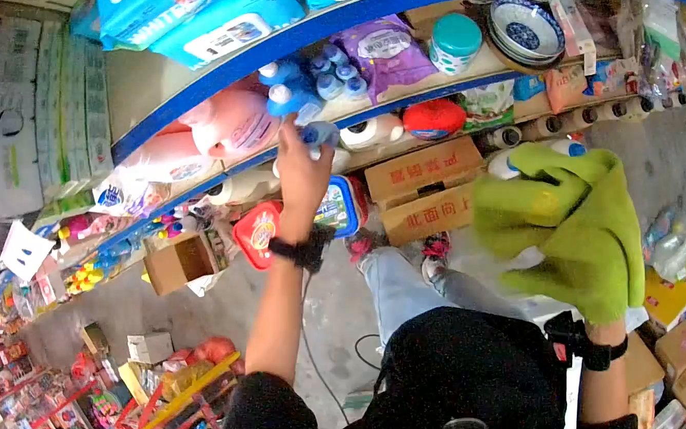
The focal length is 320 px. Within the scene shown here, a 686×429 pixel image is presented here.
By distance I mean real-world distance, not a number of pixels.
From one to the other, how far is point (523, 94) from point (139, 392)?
2.450 m

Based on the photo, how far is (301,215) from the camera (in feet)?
1.342

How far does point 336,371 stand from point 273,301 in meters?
1.230

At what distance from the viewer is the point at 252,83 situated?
56.2cm

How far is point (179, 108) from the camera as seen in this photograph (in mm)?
399

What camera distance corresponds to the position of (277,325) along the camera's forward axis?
392 mm

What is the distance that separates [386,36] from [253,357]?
0.662 m

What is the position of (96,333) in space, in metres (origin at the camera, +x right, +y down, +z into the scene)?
(-1.940, 0.859, 1.778)

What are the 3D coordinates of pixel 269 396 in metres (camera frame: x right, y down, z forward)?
(-0.093, 0.227, 0.344)

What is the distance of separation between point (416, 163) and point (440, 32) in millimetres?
519

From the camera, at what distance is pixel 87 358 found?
1.645m

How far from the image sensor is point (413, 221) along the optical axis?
1.033 m

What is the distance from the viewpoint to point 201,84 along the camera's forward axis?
38.0 cm

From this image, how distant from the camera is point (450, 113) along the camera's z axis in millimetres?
909

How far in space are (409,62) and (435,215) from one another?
535 millimetres

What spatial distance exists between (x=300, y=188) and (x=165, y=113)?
9.27 inches

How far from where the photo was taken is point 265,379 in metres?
0.353

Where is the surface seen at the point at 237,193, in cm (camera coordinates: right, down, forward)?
(-36.5, -8.0, 105.3)
